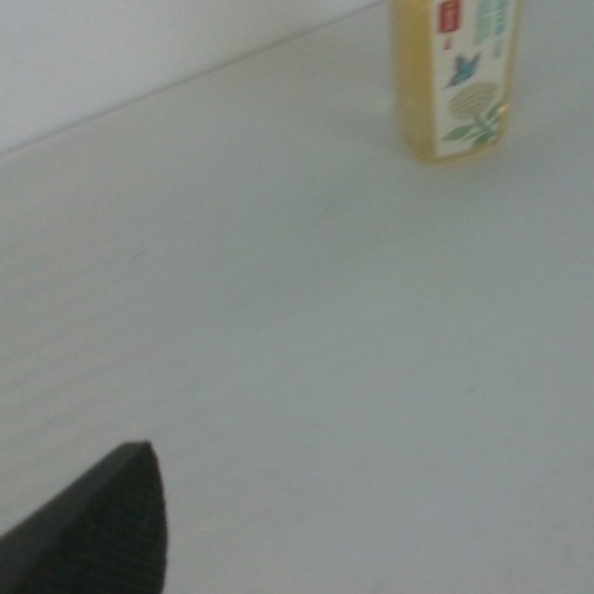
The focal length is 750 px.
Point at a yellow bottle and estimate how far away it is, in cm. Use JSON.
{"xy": [452, 33], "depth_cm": 35.8}
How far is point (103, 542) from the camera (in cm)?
9.4
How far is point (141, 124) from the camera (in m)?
0.519
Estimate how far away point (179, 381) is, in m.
0.407
